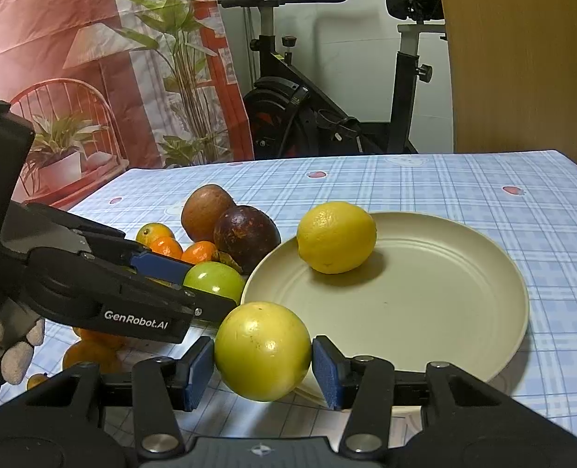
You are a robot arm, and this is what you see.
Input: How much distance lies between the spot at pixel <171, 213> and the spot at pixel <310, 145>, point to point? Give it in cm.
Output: 92.2 centimeters
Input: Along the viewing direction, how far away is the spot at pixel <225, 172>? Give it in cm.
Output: 56.8 centimeters
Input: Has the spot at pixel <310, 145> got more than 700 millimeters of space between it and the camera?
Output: yep
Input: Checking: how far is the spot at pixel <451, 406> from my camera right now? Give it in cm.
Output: 6.3 centimeters
